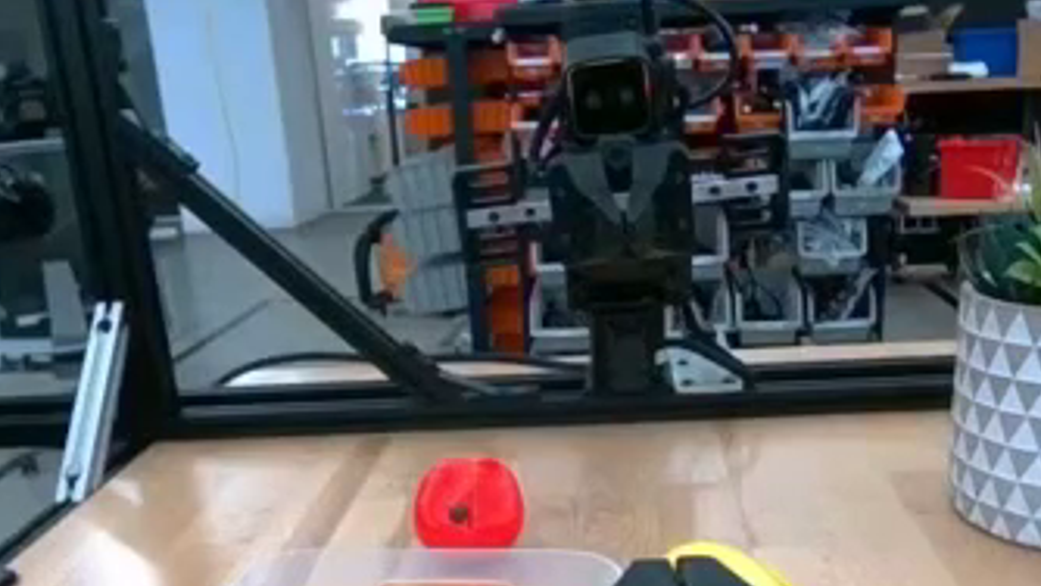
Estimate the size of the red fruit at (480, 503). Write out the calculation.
Actual size ~ 5.5 cm
Edges: (416, 503), (522, 503)
Size in pixels = 522 - 416 = 106 px
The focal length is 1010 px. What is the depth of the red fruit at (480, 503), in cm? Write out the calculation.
Distance = focal length * actual size / size in pixels = 1010 * 5.5 / 106 = 52.4 cm
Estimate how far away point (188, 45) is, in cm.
477.0
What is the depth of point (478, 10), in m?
2.54
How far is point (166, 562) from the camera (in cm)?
56.4
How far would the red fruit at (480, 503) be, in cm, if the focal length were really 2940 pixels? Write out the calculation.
Distance = focal length * actual size / size in pixels = 2940 * 5.5 / 106 = 152.5 cm
